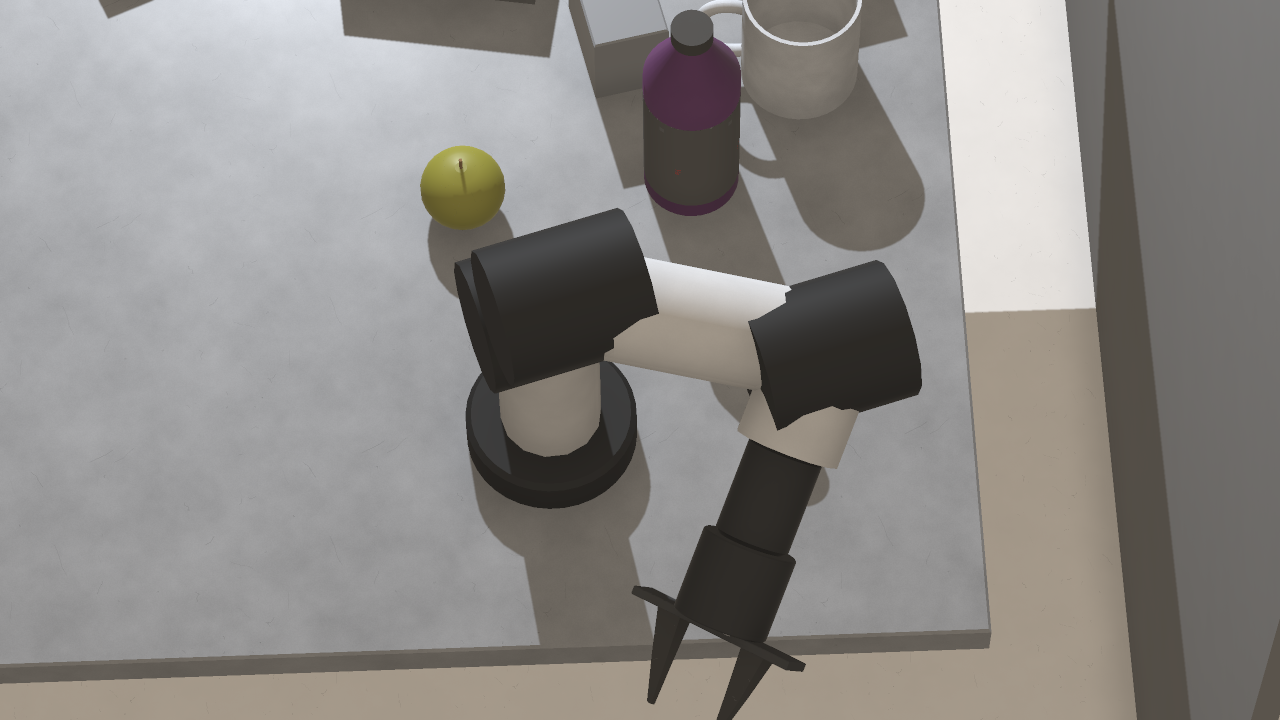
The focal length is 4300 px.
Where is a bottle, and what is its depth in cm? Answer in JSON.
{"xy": [691, 118], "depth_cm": 302.5}
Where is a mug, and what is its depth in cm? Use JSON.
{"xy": [796, 52], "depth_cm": 310.3}
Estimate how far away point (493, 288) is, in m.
2.737
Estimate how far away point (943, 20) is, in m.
4.125
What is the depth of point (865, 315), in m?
2.763
